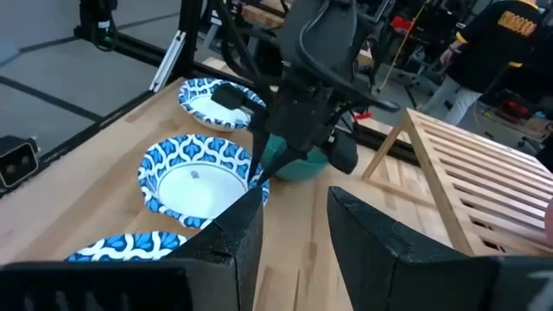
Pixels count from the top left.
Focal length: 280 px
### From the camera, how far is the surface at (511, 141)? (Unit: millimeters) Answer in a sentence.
Along the camera's viewing axis, the surface at (511, 141) is 3996 mm out.

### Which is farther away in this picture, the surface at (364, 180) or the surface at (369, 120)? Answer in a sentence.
Seen from the camera, of the surface at (364, 180) and the surface at (369, 120) the further one is the surface at (369, 120).

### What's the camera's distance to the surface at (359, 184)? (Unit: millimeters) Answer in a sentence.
The camera sees the surface at (359, 184) at a depth of 571 mm.

